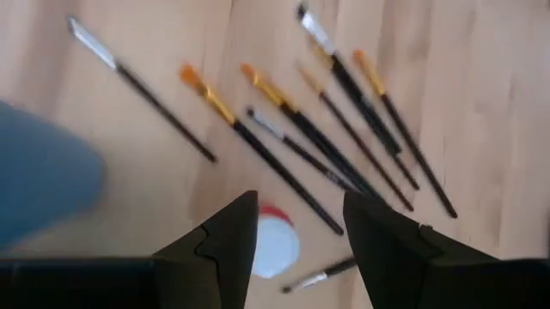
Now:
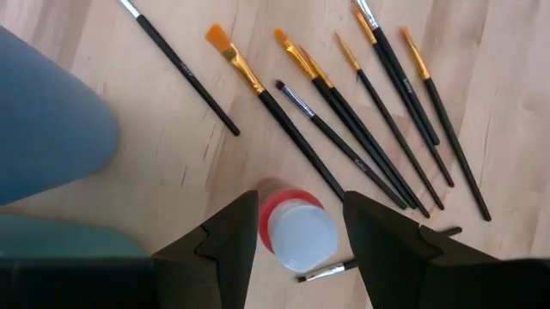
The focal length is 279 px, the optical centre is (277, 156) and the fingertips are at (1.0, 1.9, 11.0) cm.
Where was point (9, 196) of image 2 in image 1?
[9, 234]
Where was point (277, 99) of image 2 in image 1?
[248, 125]
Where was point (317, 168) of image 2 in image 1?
[291, 184]
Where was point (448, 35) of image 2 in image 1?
[398, 52]
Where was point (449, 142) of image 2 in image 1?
[411, 149]
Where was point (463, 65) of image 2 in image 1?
[415, 78]
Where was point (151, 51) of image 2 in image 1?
[130, 95]
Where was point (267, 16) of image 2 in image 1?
[233, 53]
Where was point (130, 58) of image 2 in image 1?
[111, 104]
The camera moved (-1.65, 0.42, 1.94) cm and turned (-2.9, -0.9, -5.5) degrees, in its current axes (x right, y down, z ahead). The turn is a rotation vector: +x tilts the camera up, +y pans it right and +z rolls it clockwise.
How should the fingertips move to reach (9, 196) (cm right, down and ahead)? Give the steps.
In image 1: (9, 234)
Lens distortion: small
Without the rotation = (9, 234) rotated by (2.9, 0.9, 5.5) degrees = (15, 193)
Disparity in x = 15 - 9 = 6 px, too small to triangulate
Depth by eye ≈ 10.0 cm
Right of the camera = (x - centre x) * depth / focal length = (9 - 277) * 10.0 / 279 = -9.6 cm
Down from the camera = (y - centre y) * depth / focal length = (196 - 156) * 10.0 / 279 = 1.4 cm
Offset = (right, down, depth) - fingertips = (-9.6, 1.4, 10.0) - (1.0, 1.9, 11.0) = (-10.6, -0.5, -1.0) cm
Between the fingers? no
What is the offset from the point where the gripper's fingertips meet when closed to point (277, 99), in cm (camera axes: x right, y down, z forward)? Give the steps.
In image 1: (248, 125)
Lens distortion: small
Without the rotation = (248, 125) rotated by (2.9, 0.9, 5.5) degrees = (256, 108)
Disparity in x = 256 - 277 = -21 px
Pixels from centre = 256 - 277 = -21 px
Depth = (focal length * move right - pixels from centre * move ahead) / disparity = (279 * (-1.65) - (-21) * 1.94) / (-21) = (-460.35 - (-40.74)) / (-21) = -419.61 / (-21) = 20.0 cm
Right of the camera = (x - centre x) * depth / focal length = (277 - 277) * 20.0 / 279 = 0.0 cm
Down from the camera = (y - centre y) * depth / focal length = (99 - 156) * 20.0 / 279 = -4.1 cm
Offset = (right, down, depth) - fingertips = (0.0, -4.1, 20.0) - (1.0, 1.9, 11.0) = (-1.0, -6.0, 9.0) cm
Between the fingers? no
